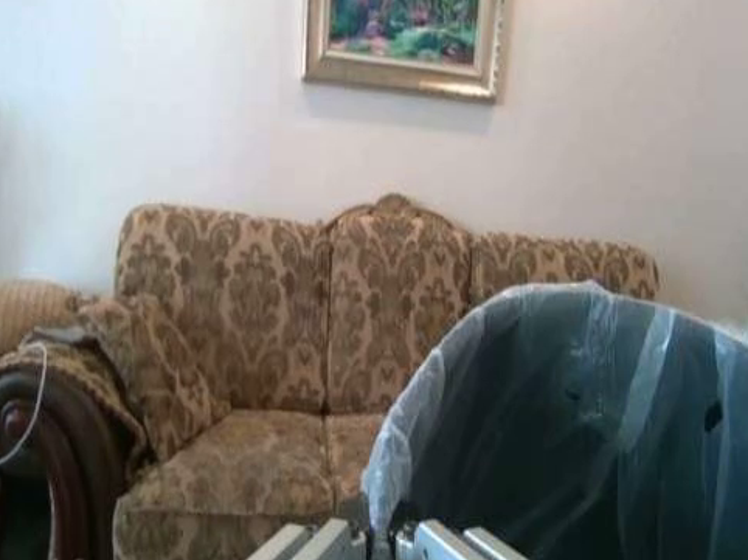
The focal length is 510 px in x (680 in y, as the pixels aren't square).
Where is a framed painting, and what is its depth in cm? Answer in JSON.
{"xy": [408, 30], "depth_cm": 204.8}
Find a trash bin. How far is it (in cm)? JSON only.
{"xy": [635, 449], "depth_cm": 25.3}
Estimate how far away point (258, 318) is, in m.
1.780
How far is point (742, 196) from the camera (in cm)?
229.4
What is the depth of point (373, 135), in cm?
208.9
